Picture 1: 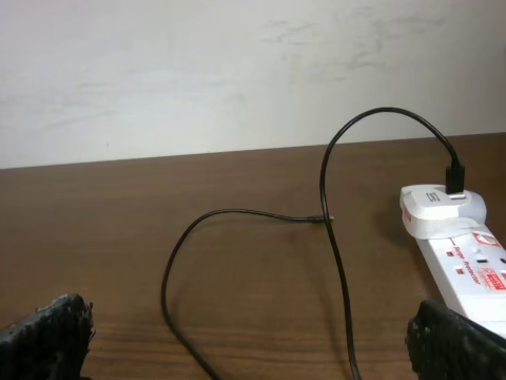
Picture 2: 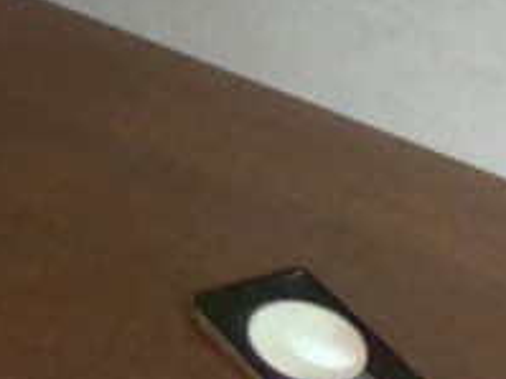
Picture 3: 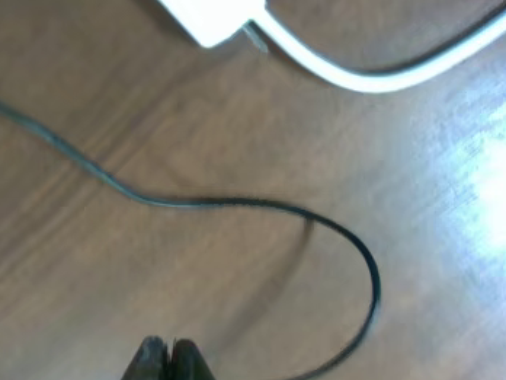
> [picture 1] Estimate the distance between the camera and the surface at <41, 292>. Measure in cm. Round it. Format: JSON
{"result_cm": 37}
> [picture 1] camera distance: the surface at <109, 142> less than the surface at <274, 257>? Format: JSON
{"result": false}
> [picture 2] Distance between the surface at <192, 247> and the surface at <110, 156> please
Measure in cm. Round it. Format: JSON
{"result_cm": 9}
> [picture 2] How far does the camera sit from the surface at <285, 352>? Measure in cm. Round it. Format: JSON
{"result_cm": 37}
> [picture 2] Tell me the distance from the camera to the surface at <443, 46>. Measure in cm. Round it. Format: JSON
{"result_cm": 59}
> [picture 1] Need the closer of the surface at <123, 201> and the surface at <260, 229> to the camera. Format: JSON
{"result": "surface at <260, 229>"}
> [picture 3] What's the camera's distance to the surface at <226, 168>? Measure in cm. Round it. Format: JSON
{"result_cm": 28}
